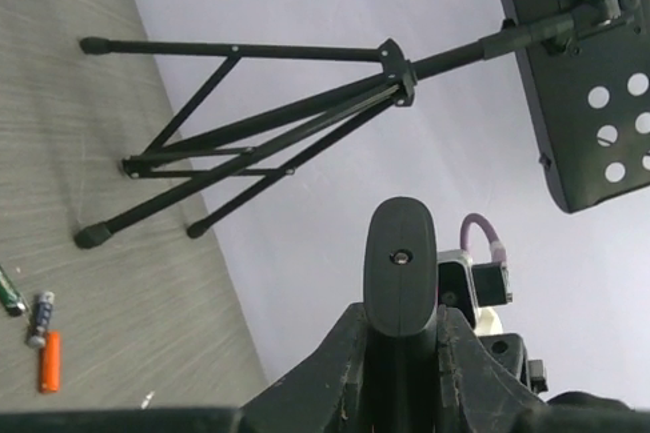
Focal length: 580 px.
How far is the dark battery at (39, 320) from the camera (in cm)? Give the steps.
Physical size ~ 4.1 cm
Edge pixels: (34, 348), (46, 292)
Size in the image = sqrt((46 - 34)**2 + (348 - 292)**2) = 57 px
Distance from the camera = focal length * physical size / size in the image = 580 * 4.1 / 57 = 41.7 cm
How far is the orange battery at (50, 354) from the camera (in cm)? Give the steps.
Physical size ~ 4.2 cm
Edge pixels: (50, 332), (50, 392)
Size in the image = 392 - 332 = 60 px
Distance from the camera = focal length * physical size / size in the image = 580 * 4.2 / 60 = 40.6 cm
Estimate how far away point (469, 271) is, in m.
0.305
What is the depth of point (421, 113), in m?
0.791
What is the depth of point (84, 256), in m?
0.483
